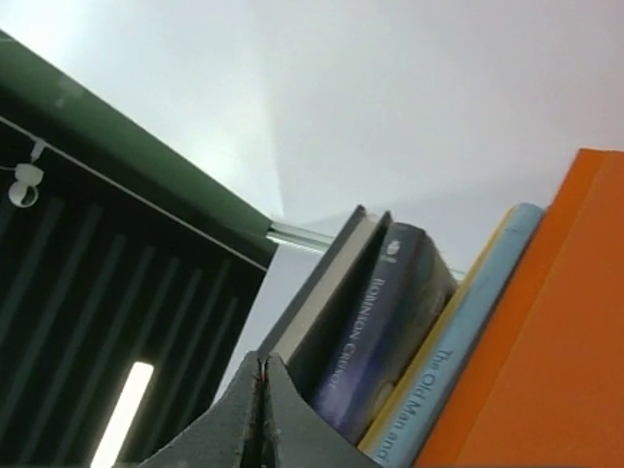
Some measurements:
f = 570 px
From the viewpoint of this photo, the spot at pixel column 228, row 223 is 7.8 ft away.
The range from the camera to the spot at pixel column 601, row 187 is 0.8 ft.
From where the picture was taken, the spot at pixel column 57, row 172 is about 5.7 ft away.
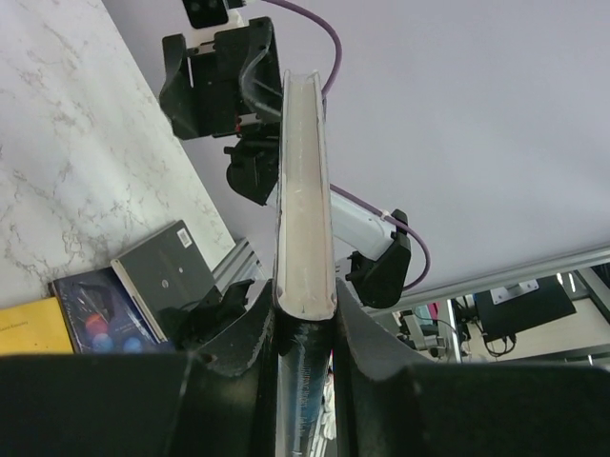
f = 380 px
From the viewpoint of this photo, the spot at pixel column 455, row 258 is 2.9 ft away.
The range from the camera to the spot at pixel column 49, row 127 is 1.9 ft.
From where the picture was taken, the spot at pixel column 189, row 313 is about 2.2 ft away.
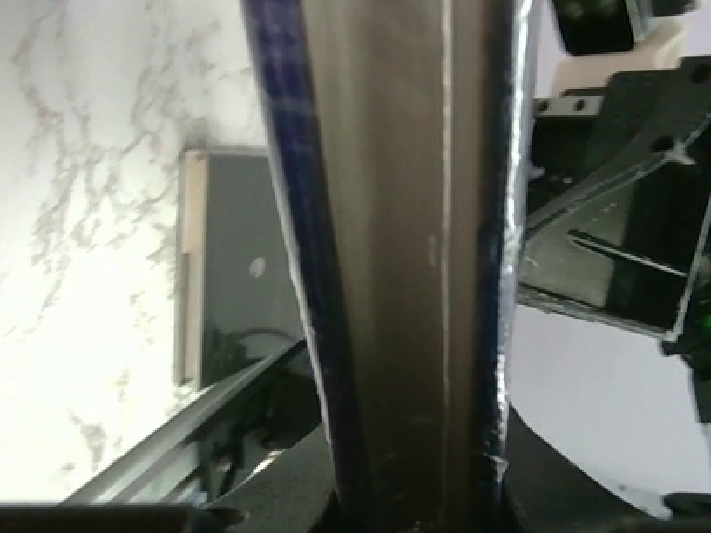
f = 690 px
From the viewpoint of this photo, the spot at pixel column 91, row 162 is 1.2 ft away.
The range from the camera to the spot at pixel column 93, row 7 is 1.1 ft.
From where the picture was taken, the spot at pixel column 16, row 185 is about 1.1 ft away.
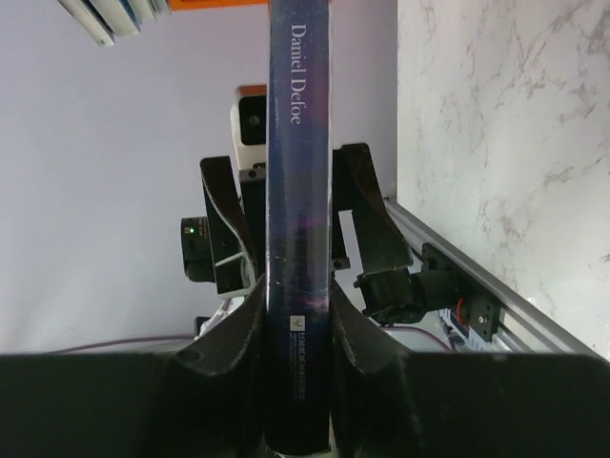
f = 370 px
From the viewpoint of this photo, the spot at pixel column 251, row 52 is 2.2 ft away.
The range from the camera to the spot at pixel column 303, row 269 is 0.3 ft.
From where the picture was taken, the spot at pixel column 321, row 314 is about 0.3 ft away.
